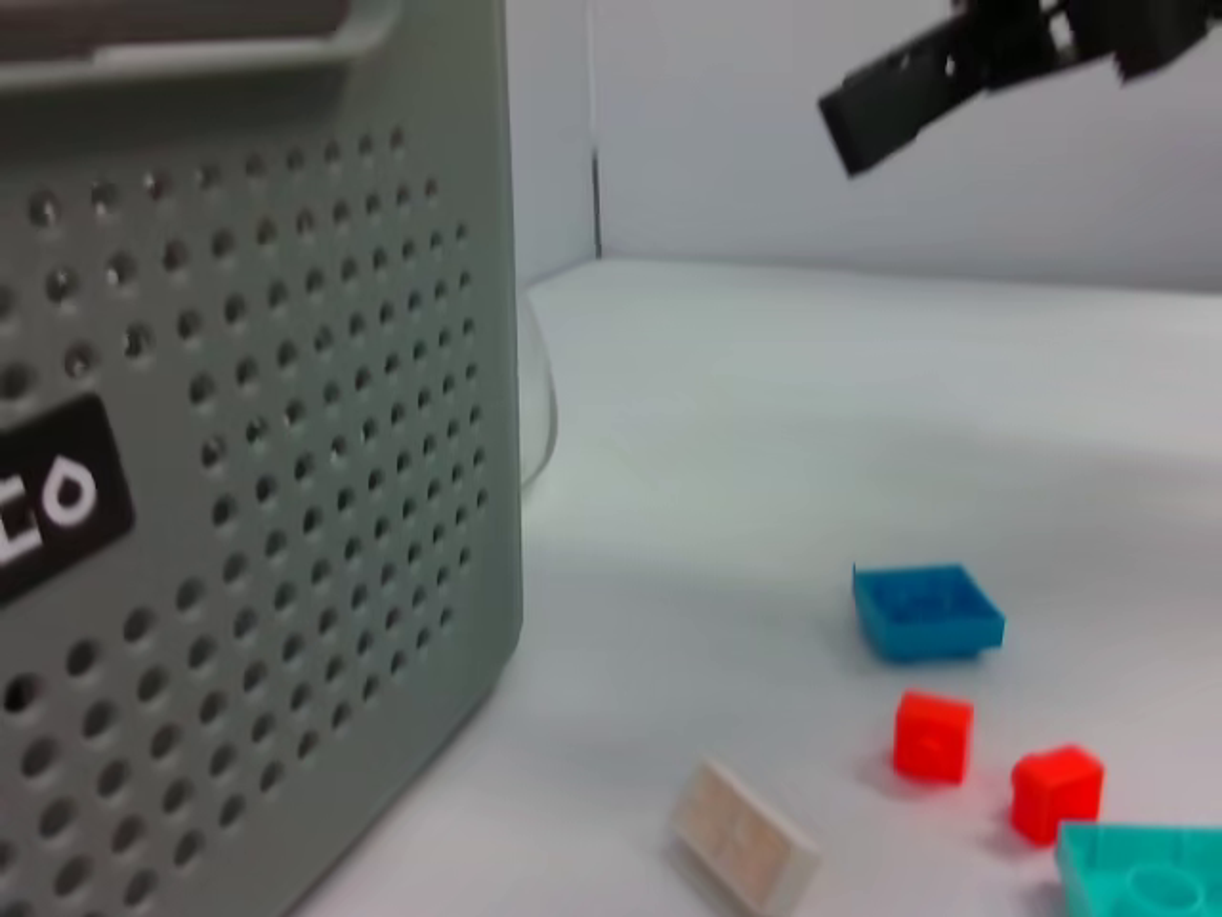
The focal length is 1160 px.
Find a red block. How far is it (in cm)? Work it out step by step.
Pixel: (1058, 784)
Endpoints: (1055, 842), (1059, 750)
Apparent size = √((1059 - 1055)² + (842 - 750)²) = 92 px
Physical size ≈ 1.9 cm
Depth = focal length · physical size / apparent size = 1160 · 1.9 / 92 = 24.0 cm
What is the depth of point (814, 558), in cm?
37.2
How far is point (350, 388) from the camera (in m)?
0.22
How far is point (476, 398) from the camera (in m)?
0.26
